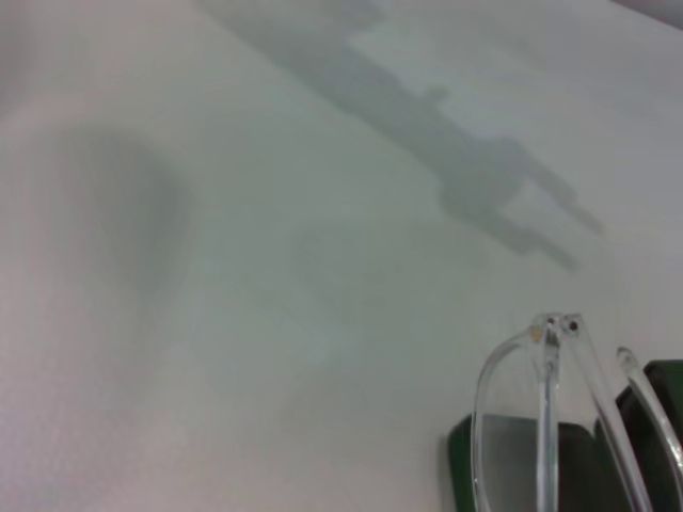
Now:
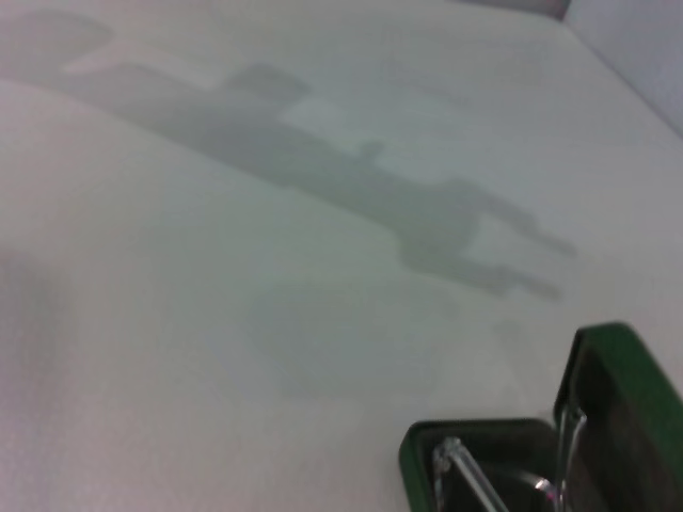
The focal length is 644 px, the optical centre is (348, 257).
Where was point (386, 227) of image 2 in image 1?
[479, 211]
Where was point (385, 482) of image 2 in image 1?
[425, 442]
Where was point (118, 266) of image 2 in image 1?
[236, 182]
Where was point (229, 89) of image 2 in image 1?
[365, 37]
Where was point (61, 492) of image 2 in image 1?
[155, 366]
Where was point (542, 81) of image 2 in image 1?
[666, 106]
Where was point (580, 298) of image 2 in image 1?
[644, 329]
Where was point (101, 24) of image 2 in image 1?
out of view
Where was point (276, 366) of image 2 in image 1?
[353, 312]
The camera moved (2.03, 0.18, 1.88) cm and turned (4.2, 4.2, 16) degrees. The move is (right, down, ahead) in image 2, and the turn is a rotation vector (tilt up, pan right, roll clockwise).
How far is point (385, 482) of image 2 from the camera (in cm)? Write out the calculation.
Same point in image 1: (425, 442)
Lens distortion: small
Without the rotation = (425, 442) rotated by (-4.2, -4.2, -16) degrees = (434, 469)
Parallax in x = 434 - 385 = 49 px
Pixels from centre = 434 - 348 = 86 px
Depth = (focal length * move right - pixels from centre * move ahead) / parallax = (644 * 2.03 - 86 * 1.88) / 49 = (1307.32 - 161.68) / 49 = 1145.64 / 49 = 23.4 cm
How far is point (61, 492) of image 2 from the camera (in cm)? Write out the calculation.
Same point in image 1: (155, 366)
Lens distortion: small
Without the rotation = (155, 366) rotated by (-4.2, -4.2, -16) degrees = (145, 476)
Parallax in x = 145 - 61 = 84 px
Pixels from centre = 145 - 348 = -203 px
Depth = (focal length * move right - pixels from centre * move ahead) / parallax = (644 * 2.03 - (-203) * 1.88) / 84 = (1307.32 - (-381.64)) / 84 = 1688.96 / 84 = 20.1 cm
